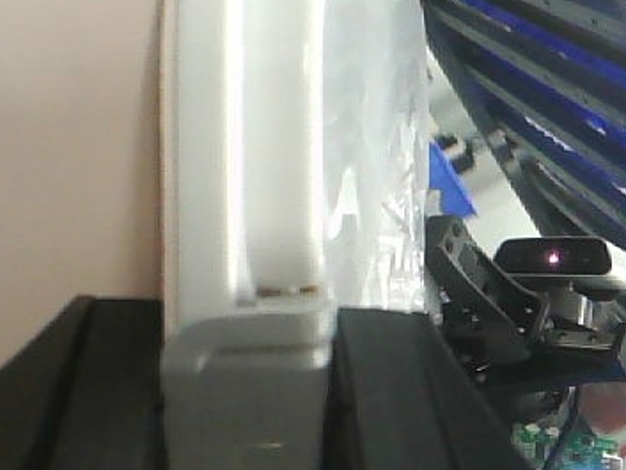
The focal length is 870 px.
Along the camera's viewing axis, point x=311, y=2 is 11 centimeters out.
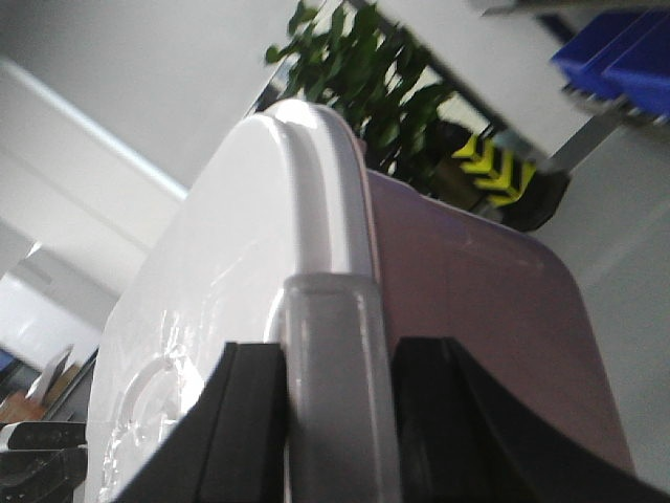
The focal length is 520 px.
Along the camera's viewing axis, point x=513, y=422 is 8 centimeters out.
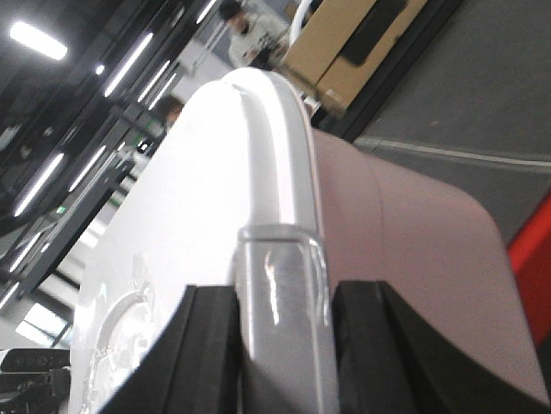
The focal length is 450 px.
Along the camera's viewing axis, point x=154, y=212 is 19 centimeters out.
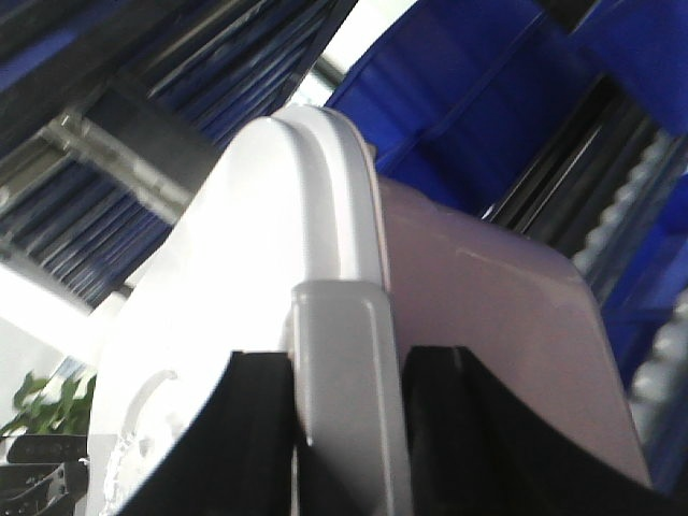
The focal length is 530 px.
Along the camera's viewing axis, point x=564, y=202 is 70 centimeters out.
